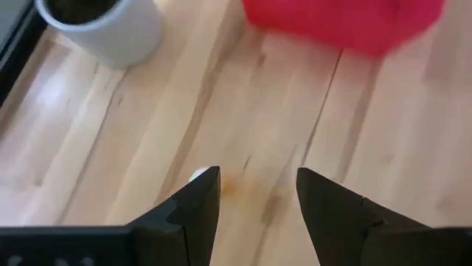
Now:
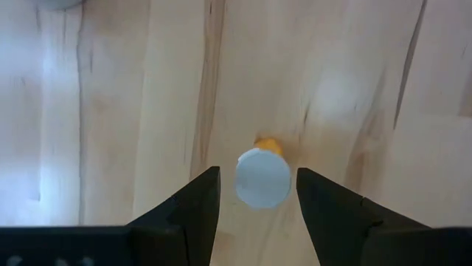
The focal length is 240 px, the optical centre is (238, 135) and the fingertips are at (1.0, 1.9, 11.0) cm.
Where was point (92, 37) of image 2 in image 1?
[125, 90]
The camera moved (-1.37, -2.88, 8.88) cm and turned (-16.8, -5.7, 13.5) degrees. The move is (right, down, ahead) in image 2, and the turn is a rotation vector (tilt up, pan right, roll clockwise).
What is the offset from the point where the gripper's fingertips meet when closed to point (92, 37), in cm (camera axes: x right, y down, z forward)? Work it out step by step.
Same point in image 1: (125, 90)
Lens distortion: small
Without the rotation = (125, 90) rotated by (16.8, 5.7, -13.5) degrees = (129, 43)
Shift in x = 129 − 92 = 37 px
Pixels from centre = 129 − 238 = -109 px
Depth = (focal length × move right − pixels from centre × move ahead) / shift = (240 × (-1.37) − (-109) × 8.88) / 37 = (-328.8 − (-967.92)) / 37 = 639.12 / 37 = 17.3 cm
Right of the camera = (x − centre x) × depth / focal length = (92 − 238) × 17.3 / 240 = -10.5 cm
Down from the camera = (y − centre y) × depth / focal length = (37 − 135) × 17.3 / 240 = -7.1 cm
From the fingertips = (right, down, depth) − fingertips = (-10.5, -7.1, 17.3) − (1.0, 1.9, 11.0) = (-11.5, -9.0, 6.3) cm
Would closing now pinch that exact spot? no
